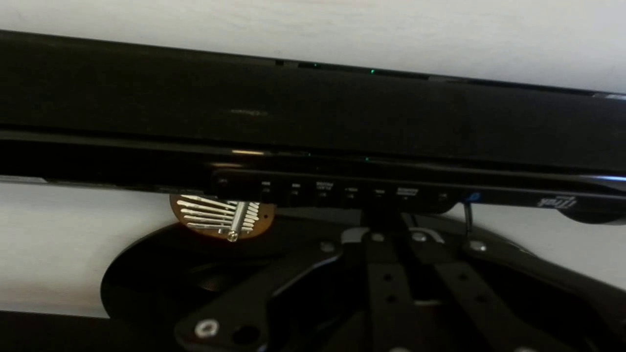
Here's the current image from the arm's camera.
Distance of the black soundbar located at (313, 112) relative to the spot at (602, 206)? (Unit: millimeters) 147 mm
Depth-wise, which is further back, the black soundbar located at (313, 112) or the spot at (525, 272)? The black soundbar located at (313, 112)
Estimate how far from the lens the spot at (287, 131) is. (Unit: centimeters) 16.1 cm
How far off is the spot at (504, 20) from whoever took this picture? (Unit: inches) 8.3 in
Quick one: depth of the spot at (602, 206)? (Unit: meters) 0.174 m
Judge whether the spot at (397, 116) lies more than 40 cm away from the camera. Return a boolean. False
